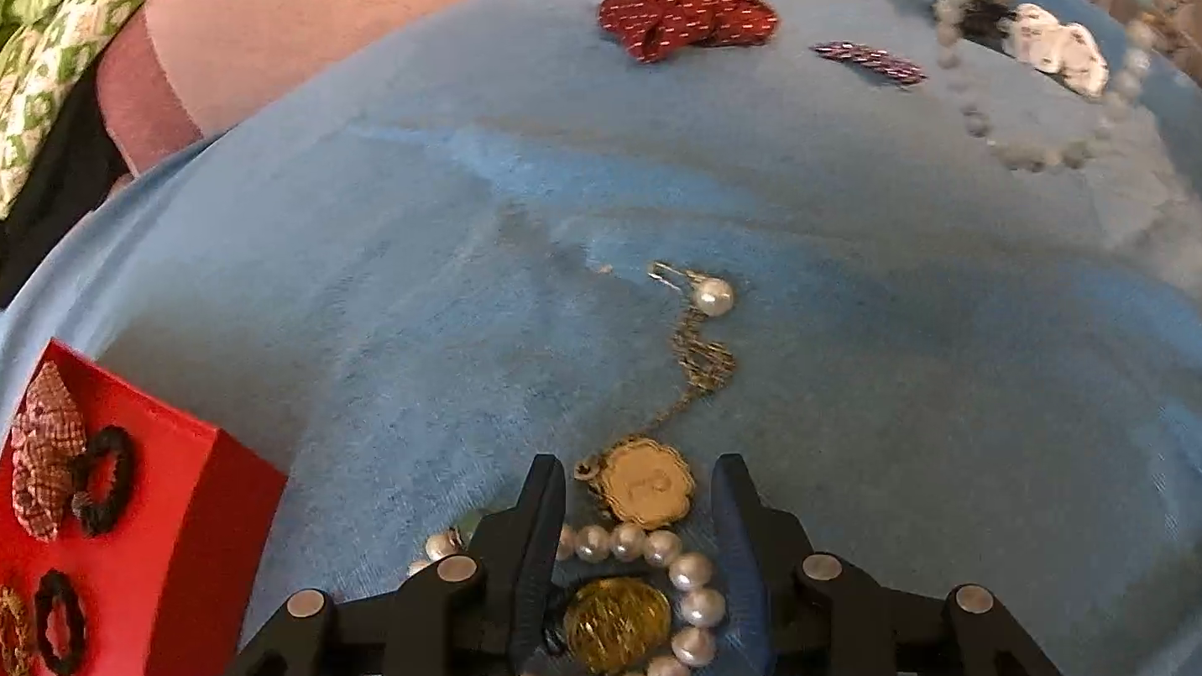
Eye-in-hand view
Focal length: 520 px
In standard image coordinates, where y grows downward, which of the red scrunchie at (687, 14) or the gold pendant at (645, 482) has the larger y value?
the gold pendant
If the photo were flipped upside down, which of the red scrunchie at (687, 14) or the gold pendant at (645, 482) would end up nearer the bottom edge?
the red scrunchie
